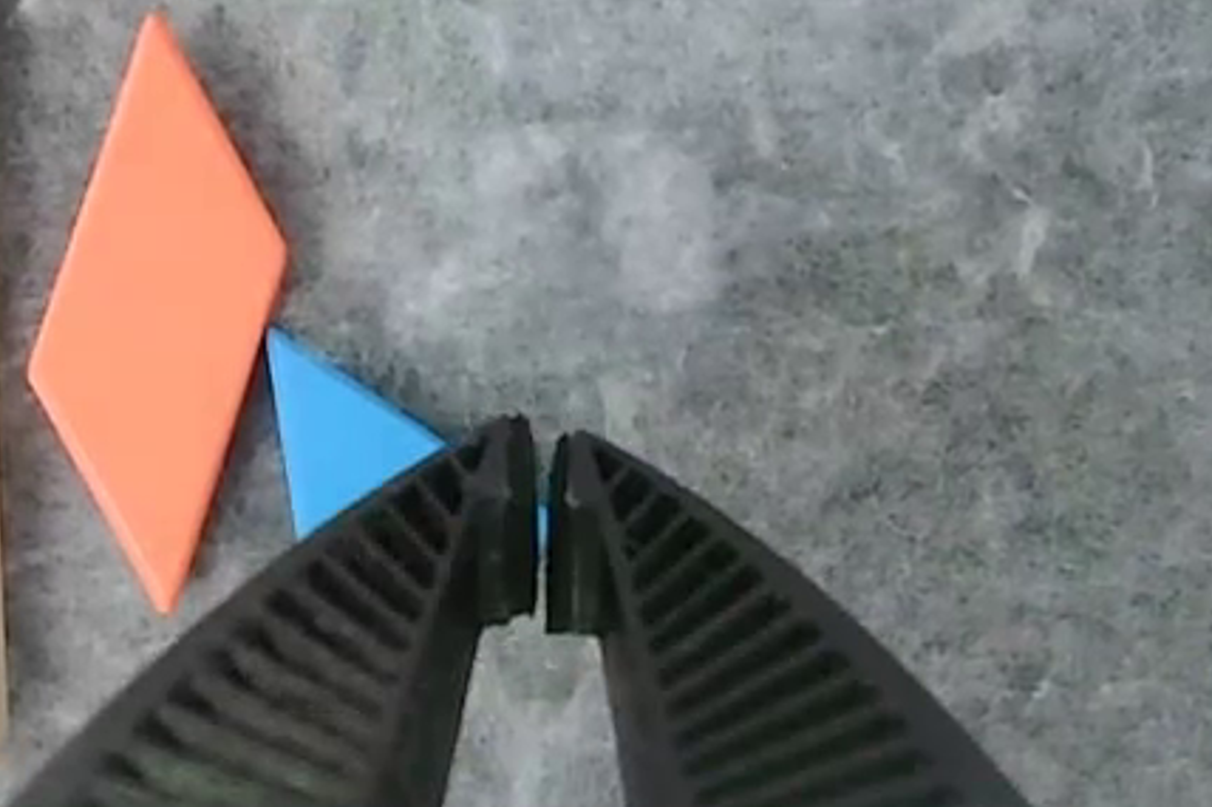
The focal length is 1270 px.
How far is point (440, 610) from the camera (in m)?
0.108
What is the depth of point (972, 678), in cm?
17.3
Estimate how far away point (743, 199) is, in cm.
17.3
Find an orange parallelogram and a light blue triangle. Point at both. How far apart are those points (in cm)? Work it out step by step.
Orange parallelogram: pixel (157, 304), depth ≈ 16.1 cm
Light blue triangle: pixel (344, 426), depth ≈ 16.2 cm
Offset in the image plane ≈ 2.8 cm
Depth offset = 16.2 - 16.1 = 0.1 cm
Straight-line distance = √(offset in the image plane² + depth offset²) = √(2.8² + 0.1²) = 2.8 cm
